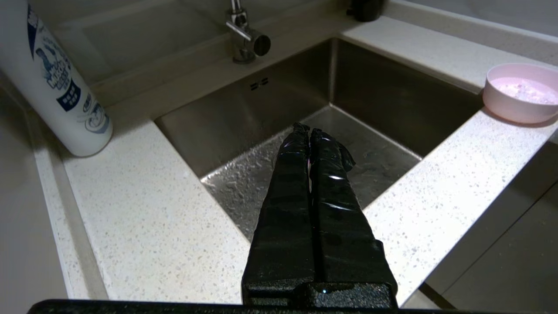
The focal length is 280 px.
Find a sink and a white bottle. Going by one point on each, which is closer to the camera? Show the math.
Sink: pixel (244, 105), depth ≈ 64.1 cm
White bottle: pixel (52, 83), depth ≈ 37.5 cm
Depths: 37.5 < 64.1
Closer: white bottle
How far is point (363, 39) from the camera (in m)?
0.660
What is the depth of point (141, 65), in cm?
56.5
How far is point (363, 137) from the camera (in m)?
0.742
